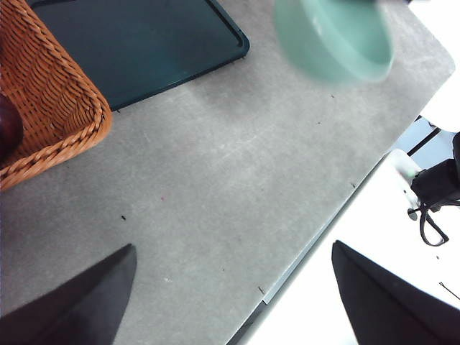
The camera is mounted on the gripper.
forward distance from the gripper tips along the gripper's axis to the plum seen at x=8, y=126: 141 mm
end effector lateral offset to the plum seen at x=8, y=126: left 174 mm
